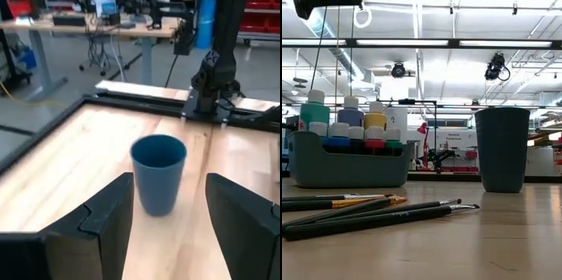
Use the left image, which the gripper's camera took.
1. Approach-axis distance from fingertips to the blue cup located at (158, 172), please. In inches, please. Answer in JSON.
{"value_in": 9.0}
